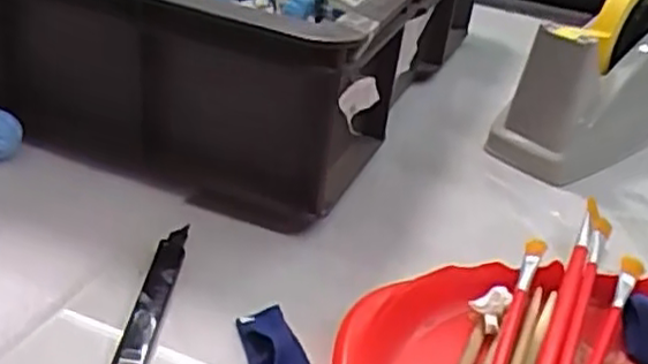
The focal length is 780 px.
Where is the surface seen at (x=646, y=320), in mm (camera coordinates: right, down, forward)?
(161, 69, 389)

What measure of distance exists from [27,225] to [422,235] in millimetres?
234

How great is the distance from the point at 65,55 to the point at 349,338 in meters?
0.254

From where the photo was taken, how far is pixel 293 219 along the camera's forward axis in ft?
1.503

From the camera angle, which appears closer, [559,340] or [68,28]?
[559,340]

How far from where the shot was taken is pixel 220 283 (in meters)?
0.415

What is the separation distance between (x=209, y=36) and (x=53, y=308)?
6.31 inches

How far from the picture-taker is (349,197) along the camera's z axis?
492 millimetres

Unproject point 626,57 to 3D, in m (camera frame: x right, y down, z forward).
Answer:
(0.221, -0.091, 0.571)

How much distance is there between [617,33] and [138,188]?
354mm

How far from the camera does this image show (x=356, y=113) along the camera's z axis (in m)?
0.491

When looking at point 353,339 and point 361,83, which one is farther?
point 361,83

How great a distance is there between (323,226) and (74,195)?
0.153 meters

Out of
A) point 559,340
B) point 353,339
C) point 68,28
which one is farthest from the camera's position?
point 68,28

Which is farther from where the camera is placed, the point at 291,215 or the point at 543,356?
the point at 291,215

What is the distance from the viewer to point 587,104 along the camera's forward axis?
54.6 cm

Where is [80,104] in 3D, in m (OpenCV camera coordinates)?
(-0.152, -0.049, 0.483)

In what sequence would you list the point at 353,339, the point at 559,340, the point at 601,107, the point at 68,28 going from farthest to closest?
the point at 601,107, the point at 68,28, the point at 559,340, the point at 353,339

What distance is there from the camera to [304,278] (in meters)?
0.423

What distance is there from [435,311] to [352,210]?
10.9 cm

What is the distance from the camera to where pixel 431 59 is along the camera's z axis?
685 mm

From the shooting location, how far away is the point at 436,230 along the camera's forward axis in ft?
1.590

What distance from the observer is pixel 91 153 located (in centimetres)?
50.2
